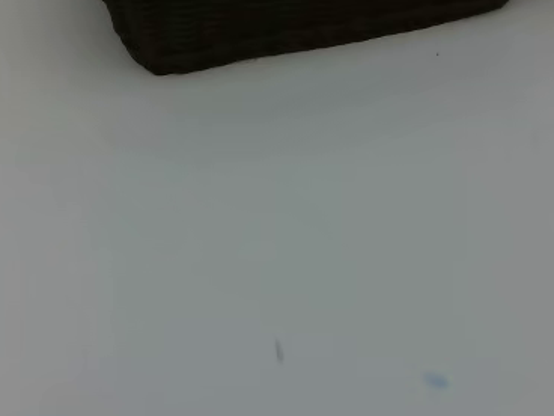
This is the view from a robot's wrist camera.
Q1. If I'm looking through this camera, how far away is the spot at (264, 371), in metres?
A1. 0.378 metres from the camera.

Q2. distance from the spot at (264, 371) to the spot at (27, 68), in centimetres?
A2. Around 24.6 centimetres.

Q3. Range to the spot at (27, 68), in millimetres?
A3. About 521 millimetres.

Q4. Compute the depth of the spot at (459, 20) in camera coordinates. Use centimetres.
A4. Close to 54.4 centimetres.

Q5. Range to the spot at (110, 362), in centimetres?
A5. The depth is 38.2 centimetres.

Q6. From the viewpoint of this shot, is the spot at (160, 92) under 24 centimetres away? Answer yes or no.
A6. No.

